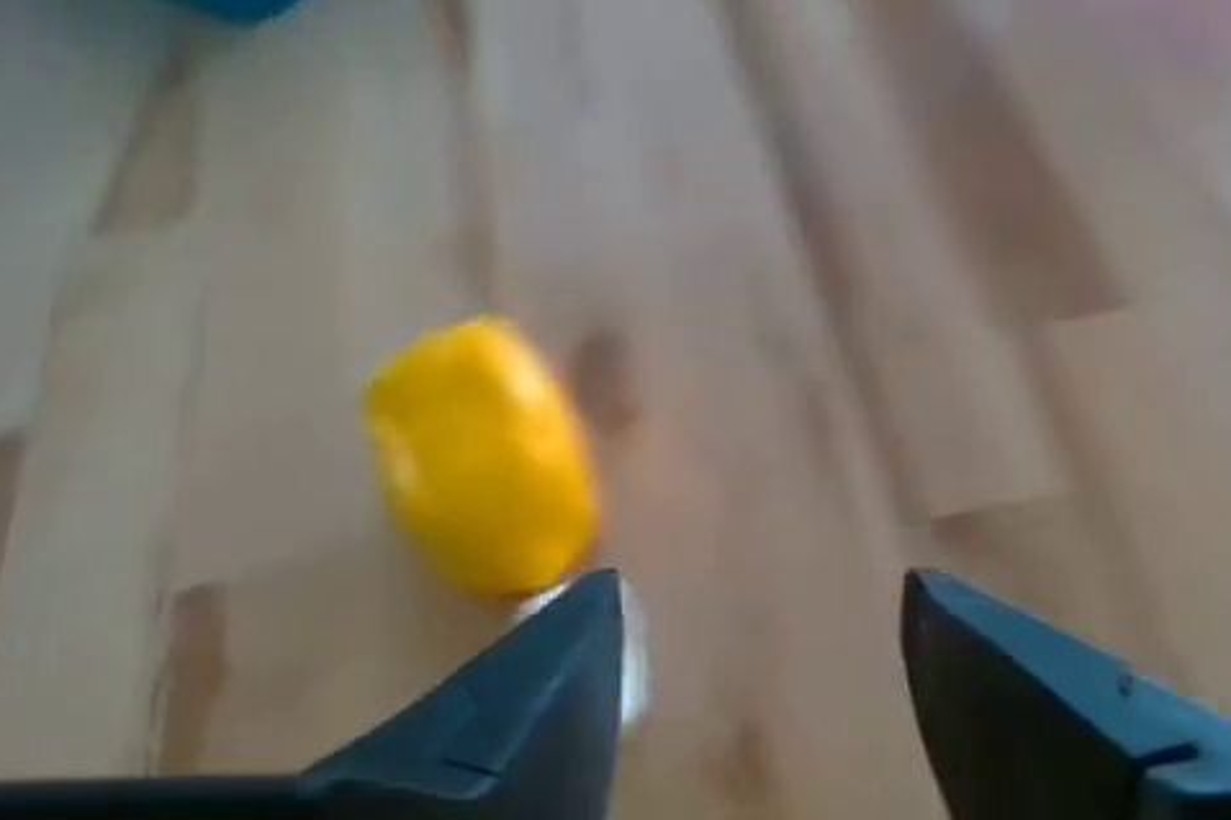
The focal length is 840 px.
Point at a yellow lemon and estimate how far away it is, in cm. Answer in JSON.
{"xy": [469, 412], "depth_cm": 17.1}
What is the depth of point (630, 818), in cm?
17.6
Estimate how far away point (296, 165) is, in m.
0.273
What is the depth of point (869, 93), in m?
0.281
